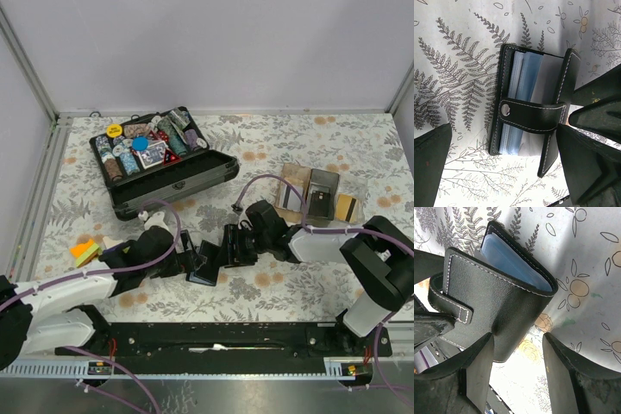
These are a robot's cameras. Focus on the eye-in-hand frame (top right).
For the fingertips to be even with the card holder at pixel [507, 86], the arm must advance 3.9 cm.
Taken left-right from the claw, the card holder at pixel [507, 86] is located 0.2 cm to the right.
The blue-grey pockets at pixel [527, 77] sits 4.9 cm from the gripper's fingertips.
